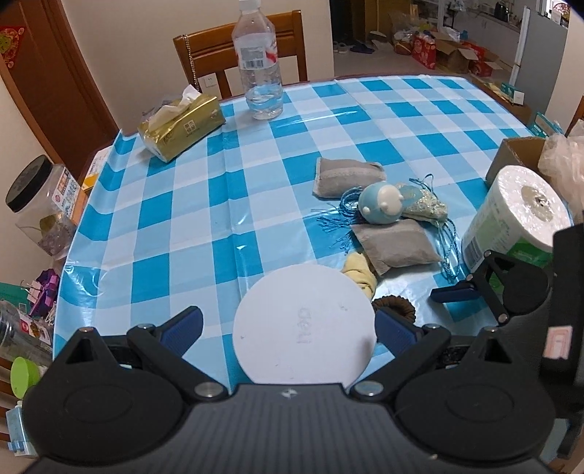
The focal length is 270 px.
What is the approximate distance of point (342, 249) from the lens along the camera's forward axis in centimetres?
28.7

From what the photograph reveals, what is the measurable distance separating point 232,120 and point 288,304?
398 mm

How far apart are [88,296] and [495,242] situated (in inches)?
18.02

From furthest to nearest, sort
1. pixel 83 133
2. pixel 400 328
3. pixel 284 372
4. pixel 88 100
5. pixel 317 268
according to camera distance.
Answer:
1. pixel 83 133
2. pixel 88 100
3. pixel 317 268
4. pixel 284 372
5. pixel 400 328

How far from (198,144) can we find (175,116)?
0.219 feet

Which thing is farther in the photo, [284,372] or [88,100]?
[88,100]

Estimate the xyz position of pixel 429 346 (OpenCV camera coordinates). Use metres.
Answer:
(0.046, 0.033, 0.077)

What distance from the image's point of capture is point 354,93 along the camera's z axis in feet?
1.553

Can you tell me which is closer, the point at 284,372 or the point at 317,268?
the point at 284,372

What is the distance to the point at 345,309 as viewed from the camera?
0.180 metres

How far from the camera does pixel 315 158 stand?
371 mm

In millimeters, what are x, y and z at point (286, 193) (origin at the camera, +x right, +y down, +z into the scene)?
(-4, -66, 339)

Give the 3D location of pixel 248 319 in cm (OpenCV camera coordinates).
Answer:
(-2.8, 5.1, 18.3)

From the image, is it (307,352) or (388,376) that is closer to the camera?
(388,376)

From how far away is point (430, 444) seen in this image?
0.126ft

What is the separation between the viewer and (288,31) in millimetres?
640

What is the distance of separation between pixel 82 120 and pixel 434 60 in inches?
135.26

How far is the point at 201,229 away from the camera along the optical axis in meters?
0.324

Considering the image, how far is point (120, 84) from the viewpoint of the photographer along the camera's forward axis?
1.452 meters

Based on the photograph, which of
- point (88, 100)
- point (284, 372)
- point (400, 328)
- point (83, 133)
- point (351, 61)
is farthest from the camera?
point (351, 61)

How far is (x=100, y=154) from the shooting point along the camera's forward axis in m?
0.433

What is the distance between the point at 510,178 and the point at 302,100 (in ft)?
1.320

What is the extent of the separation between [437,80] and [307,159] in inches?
18.42
